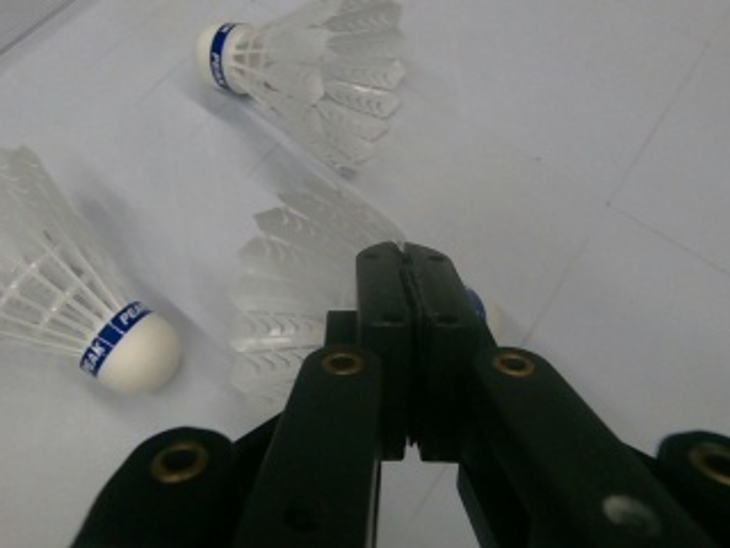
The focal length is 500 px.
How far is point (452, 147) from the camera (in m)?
0.20
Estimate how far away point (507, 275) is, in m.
0.18
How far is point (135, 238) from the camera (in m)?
0.18
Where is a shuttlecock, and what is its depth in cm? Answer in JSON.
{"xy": [315, 62], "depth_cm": 15.1}
